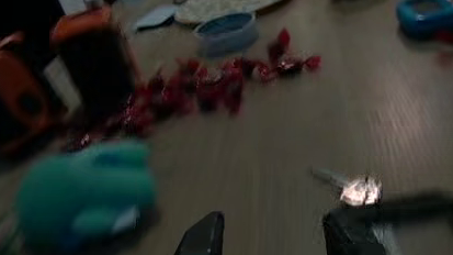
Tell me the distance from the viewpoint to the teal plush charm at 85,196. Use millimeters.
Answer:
Approximately 279 millimeters.
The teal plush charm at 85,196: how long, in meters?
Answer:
Approximately 0.089 meters.
